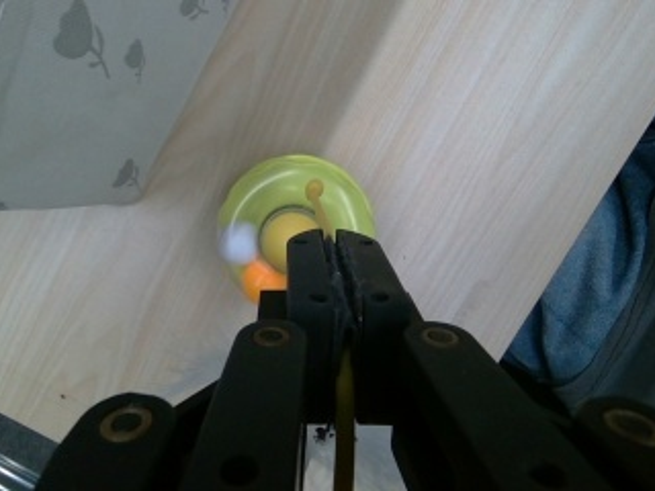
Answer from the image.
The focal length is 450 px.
Question: Estimate depth: the spot at pixel column 434, row 68.
(A) 281 millimetres (B) 200 millimetres (C) 143 millimetres
Answer: (A) 281 millimetres

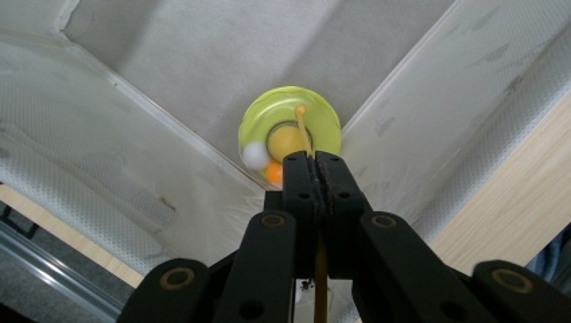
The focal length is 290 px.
Question: Estimate depth: the spot at pixel column 117, row 151.
(A) 77 millimetres (B) 169 millimetres
Answer: (B) 169 millimetres

